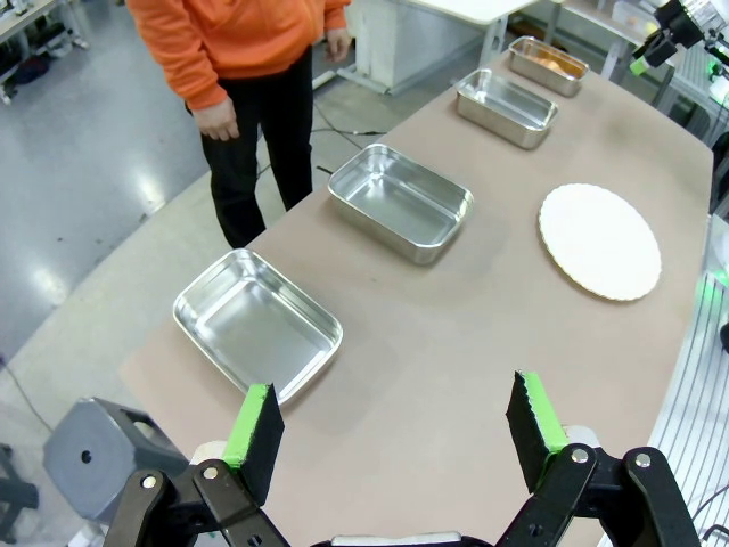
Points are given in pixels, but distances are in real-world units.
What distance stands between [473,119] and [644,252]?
38.5 cm

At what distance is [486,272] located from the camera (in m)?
0.547

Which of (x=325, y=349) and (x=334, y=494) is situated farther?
(x=325, y=349)

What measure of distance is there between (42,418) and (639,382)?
6.222 ft

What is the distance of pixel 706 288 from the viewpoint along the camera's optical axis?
70.0 centimetres

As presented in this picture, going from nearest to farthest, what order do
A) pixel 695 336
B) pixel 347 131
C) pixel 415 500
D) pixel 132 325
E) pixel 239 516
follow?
1. pixel 239 516
2. pixel 415 500
3. pixel 695 336
4. pixel 132 325
5. pixel 347 131

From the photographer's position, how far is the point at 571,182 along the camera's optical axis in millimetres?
648

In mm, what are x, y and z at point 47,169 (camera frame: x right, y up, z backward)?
(-1965, 684, -1961)

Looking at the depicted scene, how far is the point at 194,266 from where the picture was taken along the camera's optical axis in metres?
1.625

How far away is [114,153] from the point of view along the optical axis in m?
2.011

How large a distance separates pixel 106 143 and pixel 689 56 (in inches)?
123.92

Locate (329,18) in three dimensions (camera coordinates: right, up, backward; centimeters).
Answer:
(-8.5, 63.9, -87.3)

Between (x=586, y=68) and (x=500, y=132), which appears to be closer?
(x=500, y=132)

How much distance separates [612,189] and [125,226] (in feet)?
6.335

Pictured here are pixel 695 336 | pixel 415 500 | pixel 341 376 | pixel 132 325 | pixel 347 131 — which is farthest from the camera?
pixel 347 131

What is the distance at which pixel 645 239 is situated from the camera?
57.3 cm

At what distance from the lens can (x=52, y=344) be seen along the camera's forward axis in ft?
4.638

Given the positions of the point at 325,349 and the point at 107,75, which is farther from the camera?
the point at 107,75

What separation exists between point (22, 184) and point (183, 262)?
150.2cm

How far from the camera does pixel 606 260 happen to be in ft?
1.816

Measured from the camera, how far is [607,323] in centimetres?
50.8

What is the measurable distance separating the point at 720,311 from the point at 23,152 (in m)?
3.595

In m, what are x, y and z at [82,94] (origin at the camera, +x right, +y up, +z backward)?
(-2.147, 1.414, -2.403)
